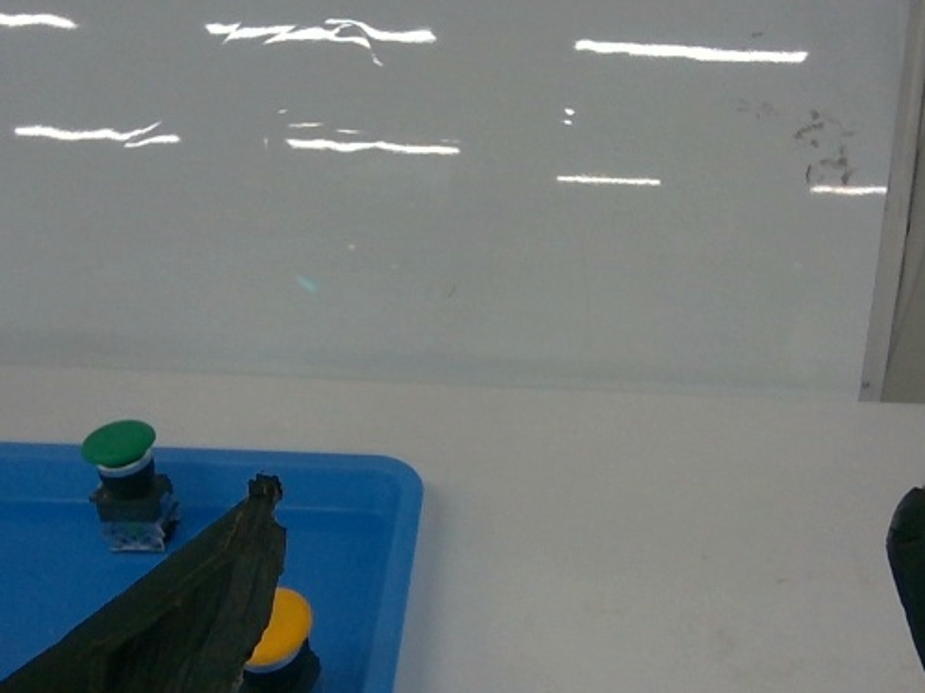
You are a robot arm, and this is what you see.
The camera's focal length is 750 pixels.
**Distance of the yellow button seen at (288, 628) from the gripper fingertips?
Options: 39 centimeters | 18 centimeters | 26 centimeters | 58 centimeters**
26 centimeters

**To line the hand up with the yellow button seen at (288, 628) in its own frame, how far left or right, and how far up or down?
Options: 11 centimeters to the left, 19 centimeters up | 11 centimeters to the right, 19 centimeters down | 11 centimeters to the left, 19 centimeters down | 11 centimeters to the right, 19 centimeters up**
11 centimeters to the left, 19 centimeters down

